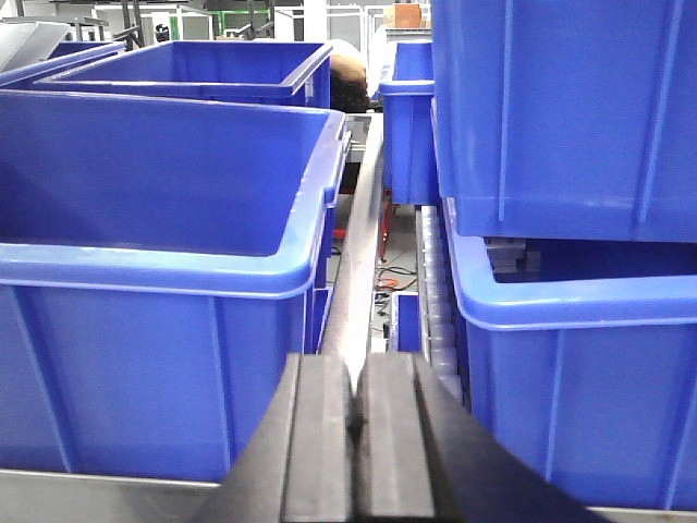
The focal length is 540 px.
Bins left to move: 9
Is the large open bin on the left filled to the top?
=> No, it isn't.
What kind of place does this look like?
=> It looks like an indoor industrial or warehouse-style workspace.
The spot seen at (565, 108) is how far from the camera? Tell me briefly.
=> Roughly 293 millimetres.
What's the range from the camera to pixel (93, 470)? Tell me briefly.
=> About 342 millimetres.
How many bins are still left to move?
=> 9 bins
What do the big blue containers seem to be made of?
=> Plastic
Which sits in front relative to the camera, pixel (73, 90) or pixel (496, 185)? Tell me briefly.
=> Pixel (496, 185), by the look of it.
